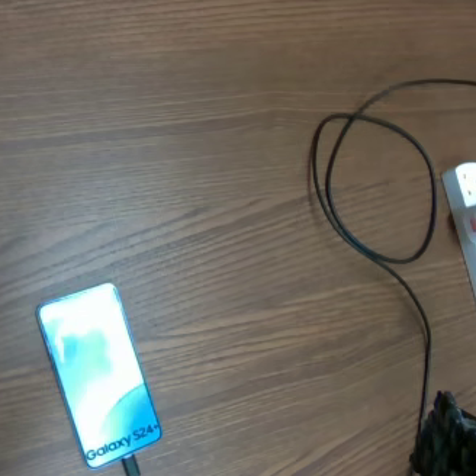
Prompt: In terms of distance to the camera, which is greater: the socket at column 469, row 190 or the phone at column 81, row 318?
Response: the socket

Prompt: What's the span of the phone at column 81, row 318 along its longest direction? (Unit: cm) Don't use digits.
Response: sixteen centimetres

Prompt: Could you tell me whether the phone at column 81, row 318 would fit into a gap 9 centimetres wide?
Response: yes

